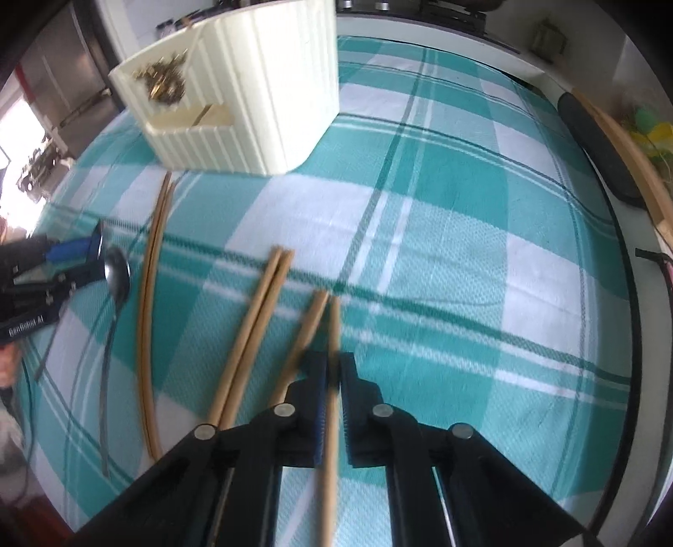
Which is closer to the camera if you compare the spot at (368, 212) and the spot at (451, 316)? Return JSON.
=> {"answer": "spot at (451, 316)"}
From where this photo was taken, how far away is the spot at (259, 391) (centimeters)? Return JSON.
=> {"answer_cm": 12.3}
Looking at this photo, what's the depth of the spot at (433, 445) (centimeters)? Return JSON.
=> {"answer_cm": 6.1}
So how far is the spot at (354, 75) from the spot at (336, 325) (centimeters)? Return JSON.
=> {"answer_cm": 32.1}
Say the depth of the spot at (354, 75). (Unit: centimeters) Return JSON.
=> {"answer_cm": 24.9}
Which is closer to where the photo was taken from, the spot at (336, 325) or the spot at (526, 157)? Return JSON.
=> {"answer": "spot at (336, 325)"}
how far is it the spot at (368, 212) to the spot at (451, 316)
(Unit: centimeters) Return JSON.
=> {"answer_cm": 8.2}
